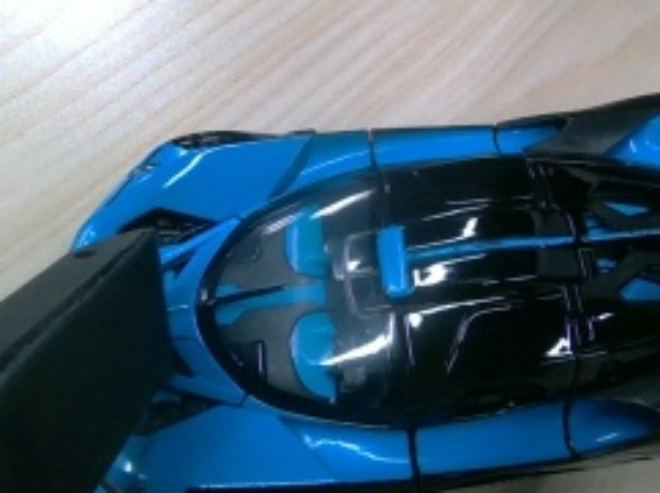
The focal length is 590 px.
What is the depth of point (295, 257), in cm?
9.2
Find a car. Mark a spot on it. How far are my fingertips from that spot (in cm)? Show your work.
Where the fingertips would meet: at (443, 249), depth ≈ 11.2 cm
Car: at (451, 290), depth ≈ 8.6 cm
Forward = object depth − fingertip depth = 8.6 − 11.2 = -2.6 cm
Right of the fingertips ≈ -0.1 cm
Down from the fingertips ≈ 0.4 cm
Straight-line distance = √(forward² + right² + down²) = √((-2.6)² + (-0.1)² + 0.4²) = 2.6 cm
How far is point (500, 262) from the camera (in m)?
0.09
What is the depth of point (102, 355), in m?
0.07
